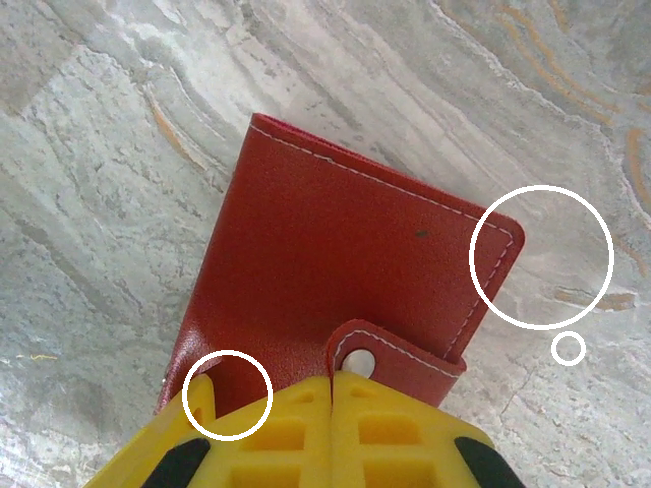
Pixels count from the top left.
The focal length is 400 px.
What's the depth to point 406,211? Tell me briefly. It's 100mm away.
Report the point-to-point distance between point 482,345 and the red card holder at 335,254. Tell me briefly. I'd say 61mm.
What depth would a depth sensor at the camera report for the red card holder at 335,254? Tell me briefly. Somewhere near 105mm.
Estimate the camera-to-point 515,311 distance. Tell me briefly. It's about 124mm away.
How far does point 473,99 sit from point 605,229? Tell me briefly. Best guess: 55mm.
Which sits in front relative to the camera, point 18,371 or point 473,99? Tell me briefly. I'd say point 473,99.
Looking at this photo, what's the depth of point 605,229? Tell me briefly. 115mm, roughly.
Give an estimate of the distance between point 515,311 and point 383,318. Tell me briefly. Around 47mm.
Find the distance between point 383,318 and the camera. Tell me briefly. I'd estimate 107mm.
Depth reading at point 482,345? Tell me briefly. 128mm or so.
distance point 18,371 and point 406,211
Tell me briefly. Around 147mm, point to point.
